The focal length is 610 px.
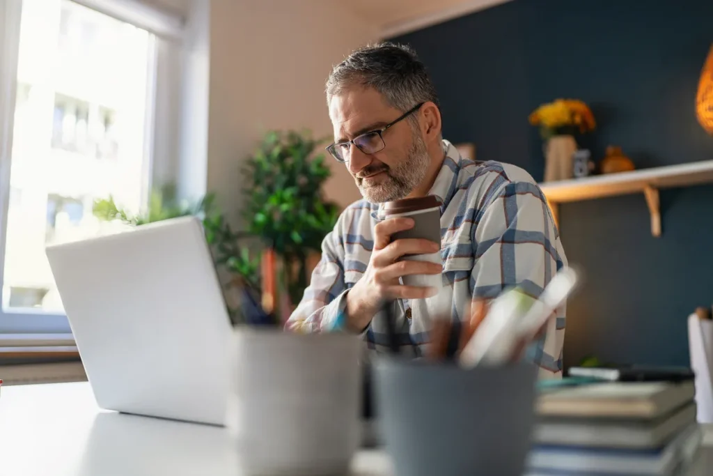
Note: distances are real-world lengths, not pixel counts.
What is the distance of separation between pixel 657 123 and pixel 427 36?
1465 millimetres

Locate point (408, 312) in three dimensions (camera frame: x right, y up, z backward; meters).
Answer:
(0.11, -0.16, -1.32)

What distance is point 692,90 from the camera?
269 cm

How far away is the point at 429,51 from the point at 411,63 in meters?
2.20

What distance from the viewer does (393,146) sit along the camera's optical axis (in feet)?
4.92

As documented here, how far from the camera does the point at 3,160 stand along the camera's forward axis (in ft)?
7.22

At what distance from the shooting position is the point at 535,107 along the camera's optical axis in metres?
3.14

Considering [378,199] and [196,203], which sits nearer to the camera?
[378,199]

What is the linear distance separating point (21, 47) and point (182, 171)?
0.80 m

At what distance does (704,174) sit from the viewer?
2.45 meters

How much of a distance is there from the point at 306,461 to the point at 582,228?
2753mm

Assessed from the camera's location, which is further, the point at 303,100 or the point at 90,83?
the point at 303,100

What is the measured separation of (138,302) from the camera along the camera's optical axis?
790mm

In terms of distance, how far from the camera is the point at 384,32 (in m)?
3.85

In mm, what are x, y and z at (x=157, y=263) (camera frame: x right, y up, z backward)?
(-241, -30, -738)

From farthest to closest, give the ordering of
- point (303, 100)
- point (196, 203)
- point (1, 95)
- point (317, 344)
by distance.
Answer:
point (303, 100) > point (196, 203) > point (1, 95) > point (317, 344)

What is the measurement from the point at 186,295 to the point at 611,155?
2.47 m

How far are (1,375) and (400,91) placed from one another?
64.5 inches

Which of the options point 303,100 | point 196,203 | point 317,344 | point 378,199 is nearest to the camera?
point 317,344

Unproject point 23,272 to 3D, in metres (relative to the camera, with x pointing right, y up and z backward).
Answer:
(-1.25, -0.13, -2.28)

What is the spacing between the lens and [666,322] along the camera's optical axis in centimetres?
264

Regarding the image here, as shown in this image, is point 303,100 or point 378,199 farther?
point 303,100

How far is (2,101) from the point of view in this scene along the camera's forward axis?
2230 millimetres
